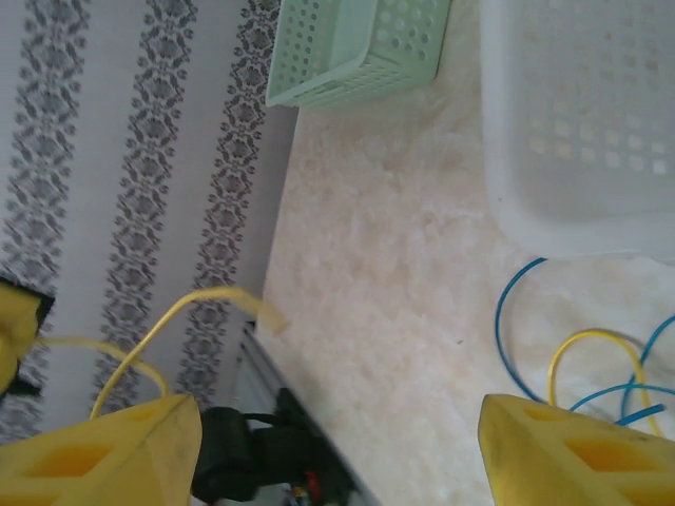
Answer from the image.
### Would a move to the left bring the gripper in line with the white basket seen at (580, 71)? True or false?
False.

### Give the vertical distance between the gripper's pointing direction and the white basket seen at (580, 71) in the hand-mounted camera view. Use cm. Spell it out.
Up by seven centimetres.

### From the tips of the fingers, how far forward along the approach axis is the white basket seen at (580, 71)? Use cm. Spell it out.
Fourteen centimetres.

